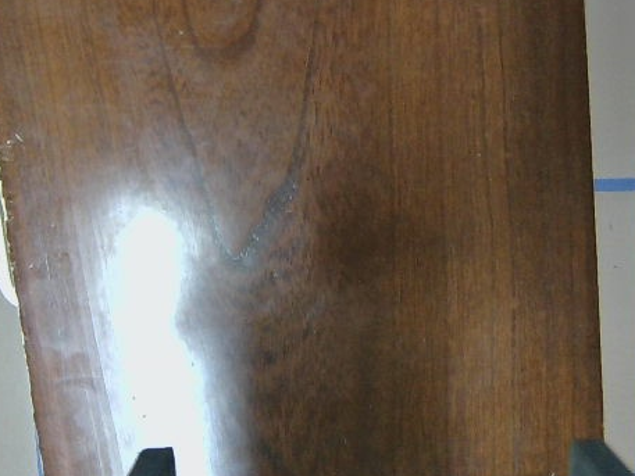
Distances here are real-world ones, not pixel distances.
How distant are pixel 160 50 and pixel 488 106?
0.464 ft

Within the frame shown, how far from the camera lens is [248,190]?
279 mm

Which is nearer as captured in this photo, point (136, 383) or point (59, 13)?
point (59, 13)

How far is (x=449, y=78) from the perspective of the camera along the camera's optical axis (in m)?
0.273

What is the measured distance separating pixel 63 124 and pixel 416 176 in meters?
0.153

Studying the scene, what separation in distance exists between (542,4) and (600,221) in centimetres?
27.2

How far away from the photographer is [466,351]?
0.288m

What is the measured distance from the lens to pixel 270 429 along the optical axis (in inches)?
11.57

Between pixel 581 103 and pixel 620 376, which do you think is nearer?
pixel 581 103

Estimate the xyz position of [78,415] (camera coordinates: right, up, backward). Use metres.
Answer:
(-0.108, -0.081, -0.293)

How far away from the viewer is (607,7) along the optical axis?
47.5 cm

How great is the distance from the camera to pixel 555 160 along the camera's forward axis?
0.277 m

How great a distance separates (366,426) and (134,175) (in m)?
0.152

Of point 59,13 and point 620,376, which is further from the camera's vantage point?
point 620,376

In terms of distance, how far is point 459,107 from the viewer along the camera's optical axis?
0.274 m

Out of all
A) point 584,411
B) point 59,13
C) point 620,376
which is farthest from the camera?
point 620,376

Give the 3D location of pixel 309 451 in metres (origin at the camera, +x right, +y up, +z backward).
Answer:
(-0.004, -0.097, -0.295)

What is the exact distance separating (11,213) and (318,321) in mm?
142

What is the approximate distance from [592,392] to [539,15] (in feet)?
0.546

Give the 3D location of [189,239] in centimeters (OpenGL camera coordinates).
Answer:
(-5.6, -0.1, -28.2)

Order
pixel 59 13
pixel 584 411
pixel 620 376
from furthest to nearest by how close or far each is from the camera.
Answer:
pixel 620 376
pixel 584 411
pixel 59 13

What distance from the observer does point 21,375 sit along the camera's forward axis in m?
0.513

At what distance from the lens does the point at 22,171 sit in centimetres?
27.8
